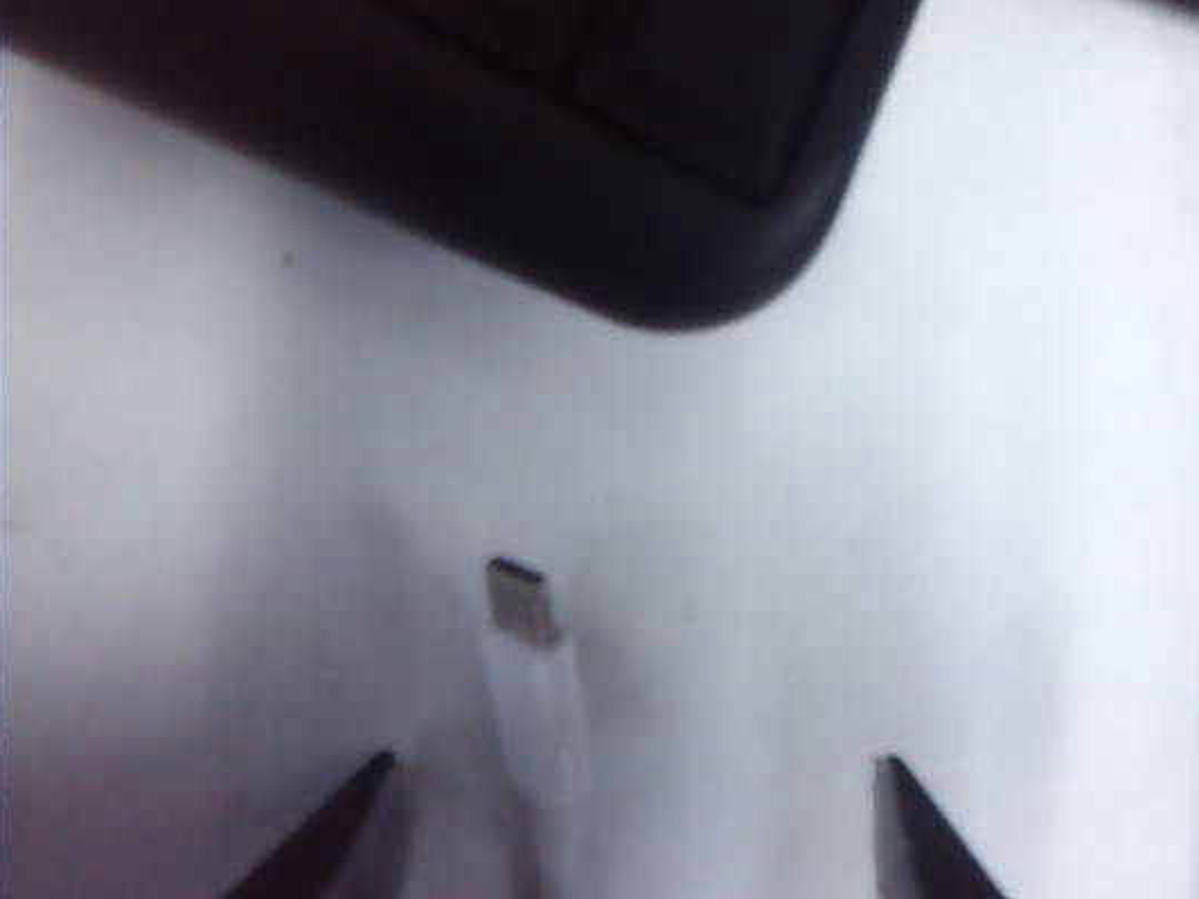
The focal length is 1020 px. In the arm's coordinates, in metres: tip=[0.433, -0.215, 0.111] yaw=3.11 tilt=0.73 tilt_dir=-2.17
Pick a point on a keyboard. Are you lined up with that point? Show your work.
Keyboard: pixel (584, 68)
Where the gripper would land if lowered straight down: (570, 717)
Gap right in the picture ~ -0.014 m
Gap up in the picture ~ 0.058 m
Picture right, in the arm's axes = (cos(yaw), sin(yaw)) = (cos(3.11), sin(3.11)) = (-1.000, 0.032)
Picture up, in the arm's axes = (-sin(yaw), cos(yaw)) = (-0.032, -1.000)
Move = gap right * picture right + gap up * picture up = -0.014 * (-1.000, 0.032) + 0.058 * (-0.032, -1.000) = (0.012, -0.058) m
New position = tip + move = (0.433, -0.215) + (0.012, -0.058) = (0.445, -0.273) m
Distance to move = sqrt(0.012**2 + (-0.058)**2) = 0.059 m
Lined up (within 0.02 m)? 0.059 >= 0.02, so no
